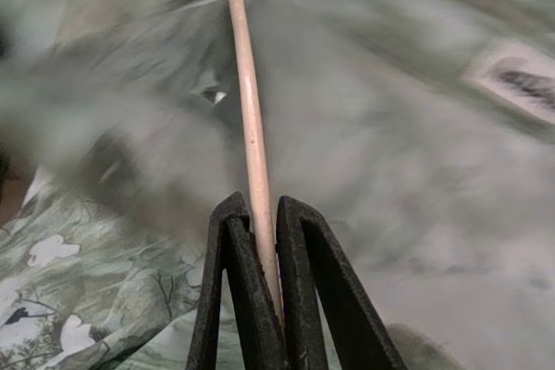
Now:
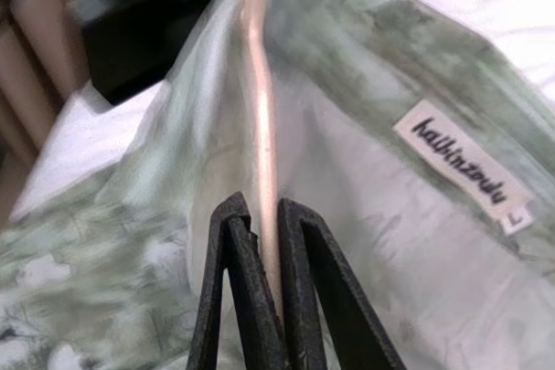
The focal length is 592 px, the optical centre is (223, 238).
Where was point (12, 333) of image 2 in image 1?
[25, 314]
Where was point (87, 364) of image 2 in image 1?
[96, 334]
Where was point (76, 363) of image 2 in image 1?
[86, 335]
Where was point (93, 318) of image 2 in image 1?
[99, 288]
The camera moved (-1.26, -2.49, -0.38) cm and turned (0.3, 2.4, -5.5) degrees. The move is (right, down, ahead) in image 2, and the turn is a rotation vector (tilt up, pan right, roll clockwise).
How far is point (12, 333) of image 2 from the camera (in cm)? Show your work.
Match in image 1: (25, 314)
Lens distortion: small
With the camera's turn undone = (25, 314) rotated by (-0.3, -2.4, 5.5) degrees = (-10, 297)
Shift in y = 297 - 333 = -36 px
Pixels from centre = 297 - 238 = 59 px
Depth = (focal length · move down - pixels from centre · move ahead) / shift = (592 · (-2.49) - 59 · (-0.38)) / (-36) = (-1474.08 - (-22.42)) / (-36) = -1451.66 / (-36) = 40.3 cm
